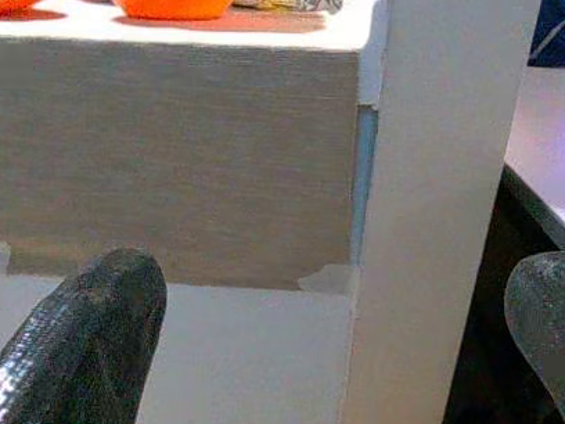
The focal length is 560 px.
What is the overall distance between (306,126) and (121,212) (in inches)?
6.11

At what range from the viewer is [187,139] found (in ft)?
1.290

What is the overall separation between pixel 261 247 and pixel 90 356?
0.364 m

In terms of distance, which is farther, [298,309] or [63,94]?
[298,309]

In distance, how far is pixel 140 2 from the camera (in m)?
0.488

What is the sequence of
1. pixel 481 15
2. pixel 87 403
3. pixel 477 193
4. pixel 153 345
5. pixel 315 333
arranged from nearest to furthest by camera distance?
pixel 87 403 → pixel 153 345 → pixel 481 15 → pixel 477 193 → pixel 315 333

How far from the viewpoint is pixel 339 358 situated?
1.577 feet

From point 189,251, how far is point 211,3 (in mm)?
222

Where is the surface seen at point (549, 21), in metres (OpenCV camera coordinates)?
(0.425, -0.303, 0.885)

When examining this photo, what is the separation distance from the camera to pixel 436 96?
375mm

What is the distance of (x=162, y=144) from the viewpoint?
39.6 cm

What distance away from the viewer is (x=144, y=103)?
1.260 ft

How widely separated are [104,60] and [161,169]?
3.21 inches

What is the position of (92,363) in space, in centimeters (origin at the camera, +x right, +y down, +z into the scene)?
(-2.3, 1.8, 6.7)

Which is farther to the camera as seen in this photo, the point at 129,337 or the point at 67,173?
the point at 67,173

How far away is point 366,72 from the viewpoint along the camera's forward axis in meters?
0.372

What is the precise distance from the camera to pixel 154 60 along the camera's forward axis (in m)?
0.374

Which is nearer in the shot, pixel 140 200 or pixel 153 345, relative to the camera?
pixel 153 345

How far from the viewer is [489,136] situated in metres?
0.385

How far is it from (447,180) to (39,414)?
14.72 inches

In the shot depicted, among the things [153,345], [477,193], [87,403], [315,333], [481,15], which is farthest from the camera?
[315,333]

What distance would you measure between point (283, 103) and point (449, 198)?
0.140 metres

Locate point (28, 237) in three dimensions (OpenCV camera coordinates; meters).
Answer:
(-0.198, 0.020, 0.440)
